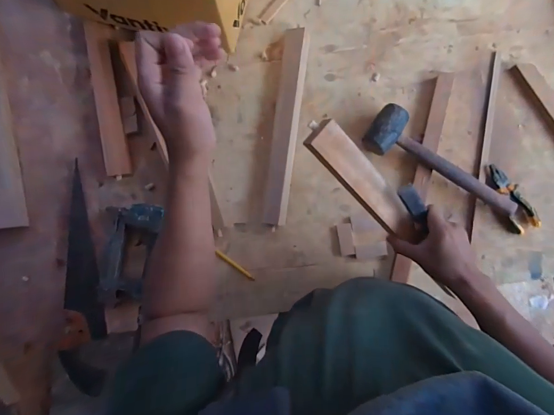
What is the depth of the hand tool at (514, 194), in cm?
66.6
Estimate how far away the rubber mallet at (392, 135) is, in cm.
65.3
